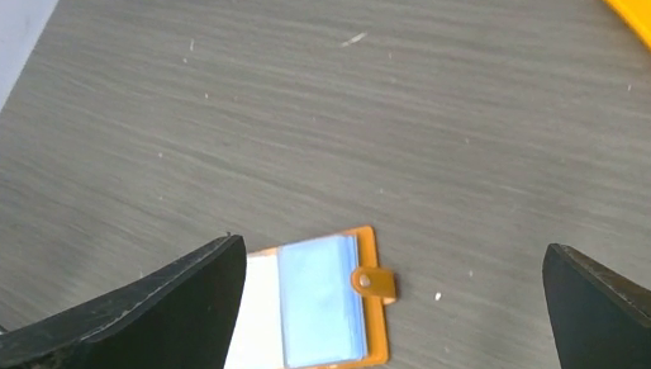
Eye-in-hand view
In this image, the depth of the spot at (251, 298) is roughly 17.8in.
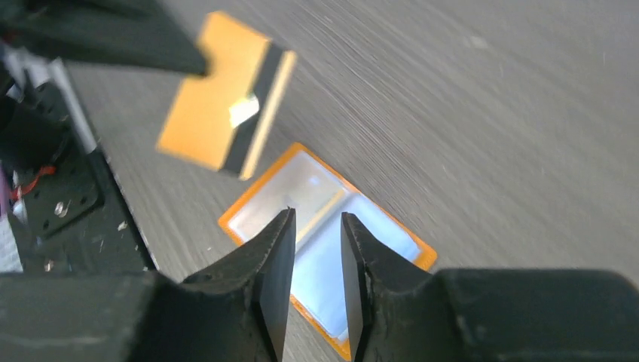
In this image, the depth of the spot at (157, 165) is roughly 12.9in.
